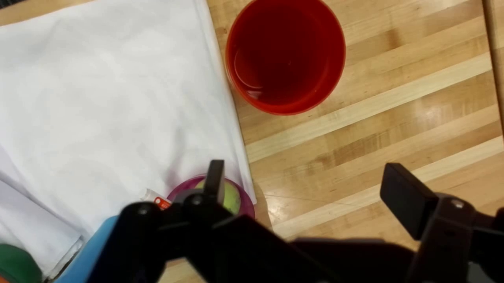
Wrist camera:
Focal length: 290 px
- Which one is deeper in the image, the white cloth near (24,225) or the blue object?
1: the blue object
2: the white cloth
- 2: the white cloth
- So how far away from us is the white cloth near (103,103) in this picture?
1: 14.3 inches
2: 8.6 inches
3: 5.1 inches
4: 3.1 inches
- 1: 14.3 inches
